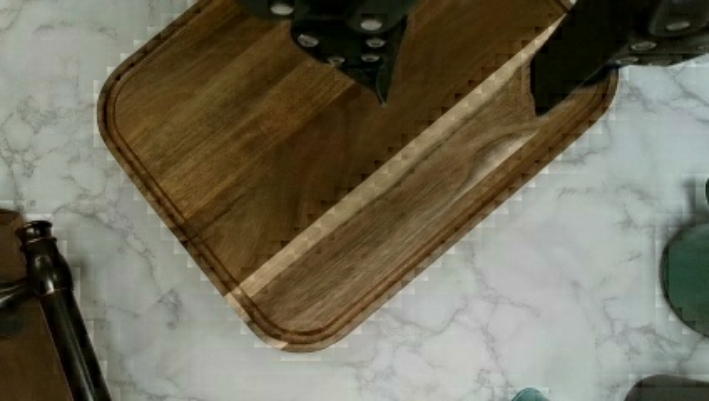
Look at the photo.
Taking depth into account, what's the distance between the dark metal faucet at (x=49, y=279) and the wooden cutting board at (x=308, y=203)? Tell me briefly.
Just about 19.5 centimetres.
